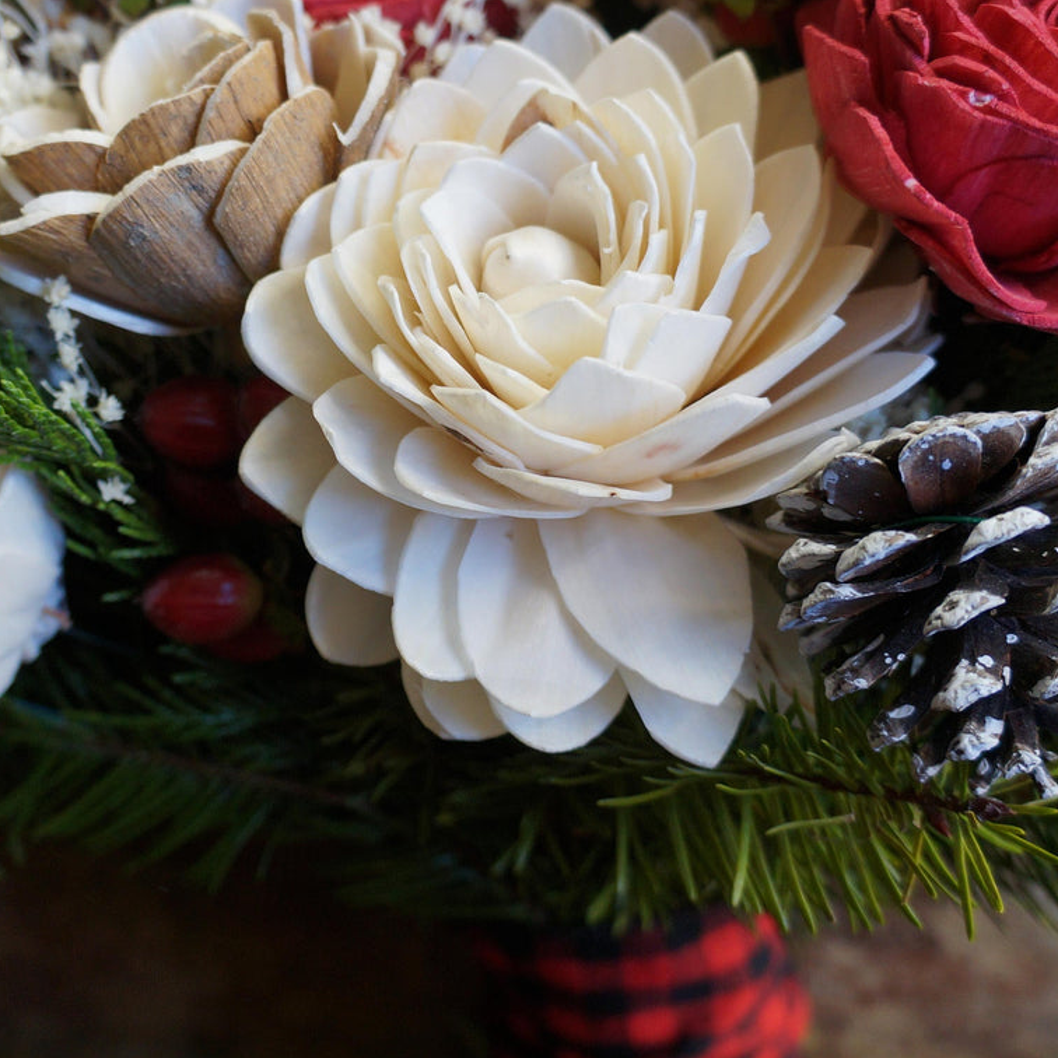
The dark red rose bloom at (1032, 122) is at a depth of 162 mm.
Along its longest axis, the tan wooden flower at (188, 157) measures 59 mm.
